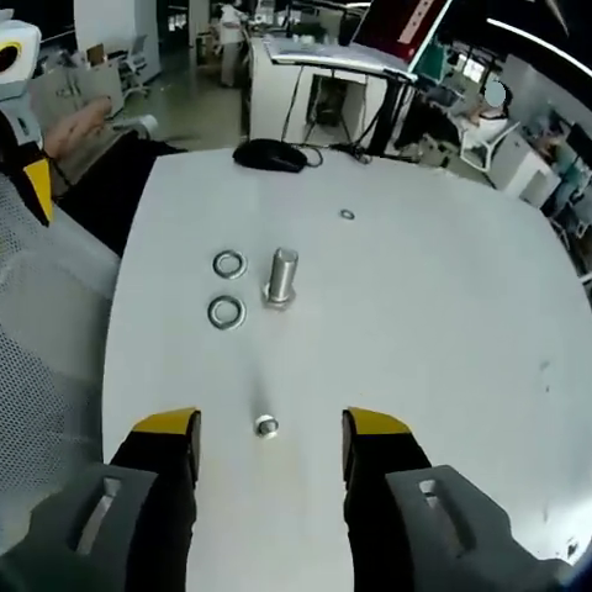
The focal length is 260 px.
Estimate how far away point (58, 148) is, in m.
0.481
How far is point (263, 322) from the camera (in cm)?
24.6
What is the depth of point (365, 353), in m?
0.234
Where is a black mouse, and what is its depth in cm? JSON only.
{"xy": [268, 154], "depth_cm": 34.3}
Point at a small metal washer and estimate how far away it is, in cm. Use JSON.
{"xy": [223, 326], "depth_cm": 24.1}
